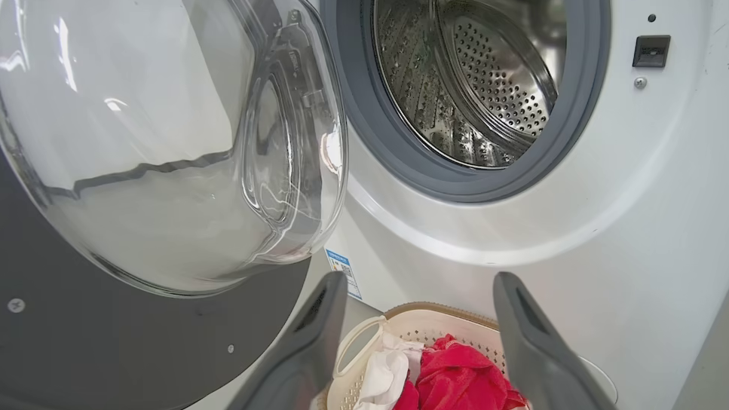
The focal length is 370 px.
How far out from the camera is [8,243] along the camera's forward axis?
0.616 ft

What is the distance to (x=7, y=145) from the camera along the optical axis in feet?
0.602

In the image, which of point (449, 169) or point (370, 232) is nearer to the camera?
point (449, 169)

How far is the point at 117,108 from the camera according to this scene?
0.210 metres

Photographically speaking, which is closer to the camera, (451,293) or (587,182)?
(587,182)

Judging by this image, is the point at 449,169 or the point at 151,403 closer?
the point at 151,403

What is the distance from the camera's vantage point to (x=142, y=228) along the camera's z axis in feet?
0.752

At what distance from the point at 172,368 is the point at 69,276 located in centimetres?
10.3

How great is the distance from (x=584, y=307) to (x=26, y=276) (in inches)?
17.37

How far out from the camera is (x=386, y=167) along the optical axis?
509 millimetres

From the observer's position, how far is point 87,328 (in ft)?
0.730

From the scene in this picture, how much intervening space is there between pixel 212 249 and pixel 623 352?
1.342 feet

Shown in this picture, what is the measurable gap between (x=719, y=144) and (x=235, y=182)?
13.18 inches

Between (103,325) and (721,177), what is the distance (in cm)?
41.9

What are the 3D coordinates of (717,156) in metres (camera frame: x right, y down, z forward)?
(0.247, -0.035, 0.229)

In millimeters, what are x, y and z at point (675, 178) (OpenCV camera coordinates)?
(236, -21, 254)

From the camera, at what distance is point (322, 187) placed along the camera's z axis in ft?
1.127

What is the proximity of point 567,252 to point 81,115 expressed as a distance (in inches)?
15.20

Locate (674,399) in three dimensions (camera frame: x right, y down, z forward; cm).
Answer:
(32.5, 20.5, 33.8)

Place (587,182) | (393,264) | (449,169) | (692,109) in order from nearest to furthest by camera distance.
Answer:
(692,109), (587,182), (449,169), (393,264)

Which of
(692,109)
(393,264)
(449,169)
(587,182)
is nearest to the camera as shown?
(692,109)

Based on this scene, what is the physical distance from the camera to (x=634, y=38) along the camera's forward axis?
0.250 m

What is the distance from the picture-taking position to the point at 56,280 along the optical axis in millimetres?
207
